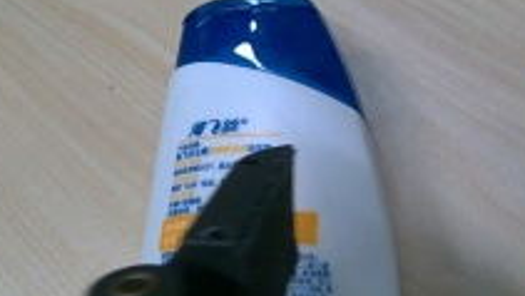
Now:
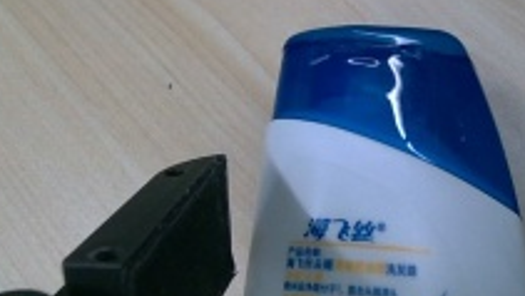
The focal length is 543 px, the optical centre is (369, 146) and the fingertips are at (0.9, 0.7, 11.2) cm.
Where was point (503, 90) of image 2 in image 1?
[369, 50]
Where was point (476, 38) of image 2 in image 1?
[347, 17]
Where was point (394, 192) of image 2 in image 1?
[253, 97]
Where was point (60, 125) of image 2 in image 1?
[25, 129]
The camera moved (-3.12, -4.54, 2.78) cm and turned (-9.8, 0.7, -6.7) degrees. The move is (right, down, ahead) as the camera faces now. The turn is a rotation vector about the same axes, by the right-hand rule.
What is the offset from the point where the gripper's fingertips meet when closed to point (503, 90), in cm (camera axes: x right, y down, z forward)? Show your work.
Match in image 1: (369, 50)
Lens distortion: small
Without the rotation = (369, 50) rotated by (9.8, -0.7, 6.7) degrees = (380, -49)
Shift in y = -49 - 90 = -139 px
Pixels from centre = -49 - 146 = -195 px
Depth = (focal length × move down - pixels from centre × move ahead) / shift = (543 × (-4.54) - (-195) × 2.78) / (-139) = (-2465.22 - (-542.1)) / (-139) = -1923.12 / (-139) = 13.8 cm
Right of the camera = (x - centre x) × depth / focal length = (503 - 369) × 13.8 / 543 = 3.4 cm
Down from the camera = (y - centre y) × depth / focal length = (90 - 146) × 13.8 / 543 = -1.4 cm
Offset = (right, down, depth) - fingertips = (3.4, -1.4, 13.8) - (0.9, 0.7, 11.2) = (2.5, -2.1, 2.6) cm
Between the fingers? no
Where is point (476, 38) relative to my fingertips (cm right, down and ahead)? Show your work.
Match in image 1: (347, 17)
Lens distortion: small
Without the rotation = (347, 17) rotated by (9.8, -0.7, 6.7) degrees = (361, -88)
Shift in y = -88 - 38 = -126 px
Pixels from centre = -88 - 146 = -234 px
Depth = (focal length × move down - pixels from centre × move ahead) / shift = (543 × (-4.54) - (-234) × 2.78) / (-126) = (-2465.22 - (-650.52)) / (-126) = -1814.7 / (-126) = 14.4 cm
Right of the camera = (x - centre x) × depth / focal length = (476 - 369) × 14.4 / 543 = 2.8 cm
Down from the camera = (y - centre y) × depth / focal length = (38 - 146) × 14.4 / 543 = -2.9 cm
Offset = (right, down, depth) - fingertips = (2.8, -2.9, 14.4) - (0.9, 0.7, 11.2) = (1.9, -3.6, 3.2) cm
Between the fingers? no
